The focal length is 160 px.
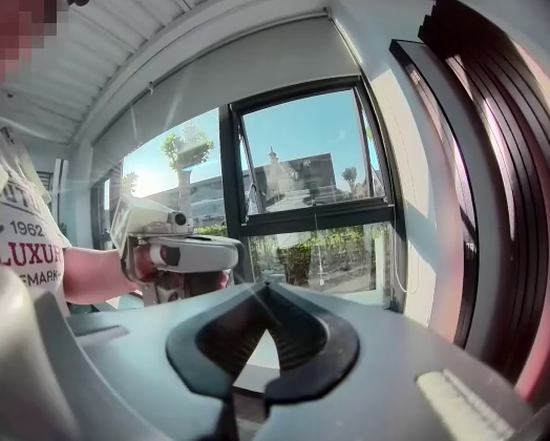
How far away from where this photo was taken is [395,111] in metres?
0.482

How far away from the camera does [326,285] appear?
945mm

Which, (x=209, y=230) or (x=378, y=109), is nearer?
(x=378, y=109)

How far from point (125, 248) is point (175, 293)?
0.084 m

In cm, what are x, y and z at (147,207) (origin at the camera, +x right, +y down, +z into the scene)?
(-15.9, -1.4, 16.4)

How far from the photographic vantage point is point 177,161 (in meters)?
1.034

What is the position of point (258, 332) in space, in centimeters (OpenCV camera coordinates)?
(-1.1, 7.8, 9.9)

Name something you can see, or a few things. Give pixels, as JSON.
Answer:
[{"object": "cord", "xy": [395, 259]}, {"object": "roller blind", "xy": [225, 72]}]

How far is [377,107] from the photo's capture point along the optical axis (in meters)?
0.602

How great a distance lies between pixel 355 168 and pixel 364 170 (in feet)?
0.170

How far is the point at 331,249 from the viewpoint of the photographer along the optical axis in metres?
0.910

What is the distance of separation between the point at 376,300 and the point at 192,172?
146.9 cm

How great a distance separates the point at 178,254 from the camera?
13.8 cm

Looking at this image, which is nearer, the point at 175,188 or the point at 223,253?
the point at 223,253

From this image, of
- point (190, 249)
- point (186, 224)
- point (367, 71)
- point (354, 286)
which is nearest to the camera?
point (190, 249)

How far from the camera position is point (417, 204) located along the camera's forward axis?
505 millimetres

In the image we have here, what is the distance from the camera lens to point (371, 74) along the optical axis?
0.517m

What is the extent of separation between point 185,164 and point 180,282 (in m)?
1.109
